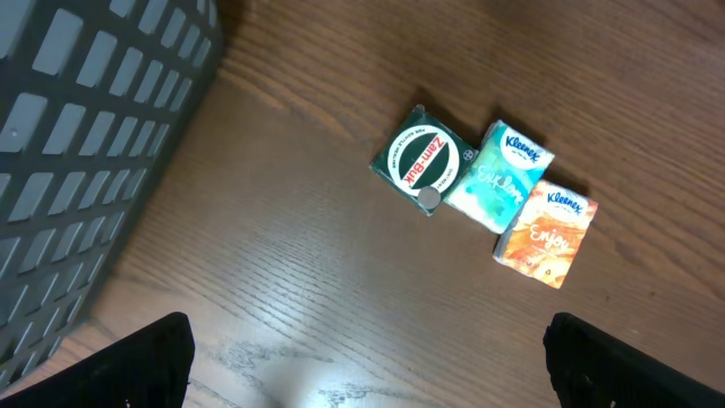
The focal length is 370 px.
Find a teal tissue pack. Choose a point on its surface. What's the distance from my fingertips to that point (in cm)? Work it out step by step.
Where the fingertips would meet: pixel (361, 335), depth ≈ 9.5 cm
Teal tissue pack: pixel (489, 194), depth ≈ 28.0 cm
Forward = object depth - fingertip depth = 28.0 - 9.5 = 18.5 cm
Right of the fingertips ≈ 9.6 cm
Down from the fingertips ≈ -4.2 cm
Distance = sqrt(forward^2 + right^2 + down^2) = sqrt(18.5^2 + 9.6^2 + (-4.2)^2) = 21.3 cm
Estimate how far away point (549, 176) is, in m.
0.309
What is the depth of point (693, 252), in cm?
31.0
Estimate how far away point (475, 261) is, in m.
0.314
